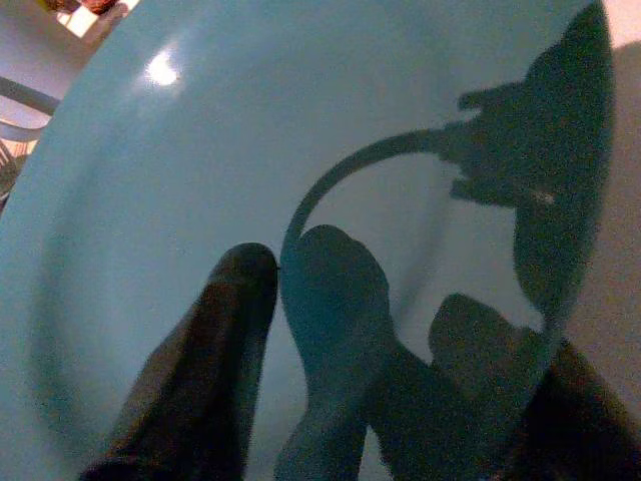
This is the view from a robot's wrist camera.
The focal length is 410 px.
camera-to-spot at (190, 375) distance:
6.2 cm
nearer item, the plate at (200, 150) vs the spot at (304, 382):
The spot at (304, 382)
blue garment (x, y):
Not in frame
